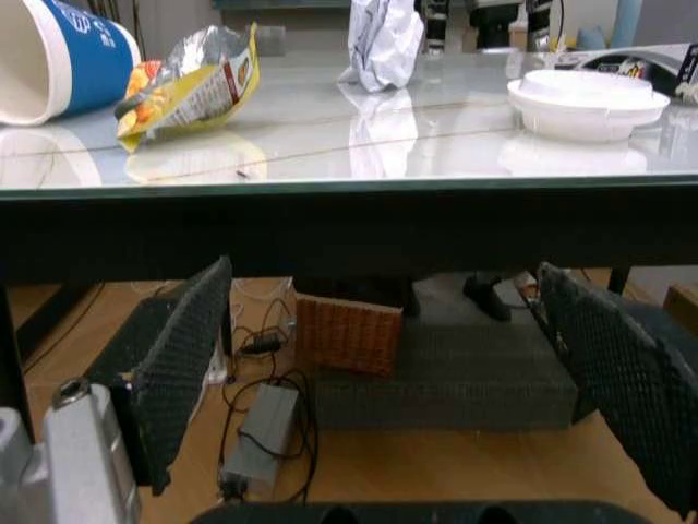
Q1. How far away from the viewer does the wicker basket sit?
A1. 1.010 meters

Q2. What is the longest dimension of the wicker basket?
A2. 0.292 meters

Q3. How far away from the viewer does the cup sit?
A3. 0.267 meters

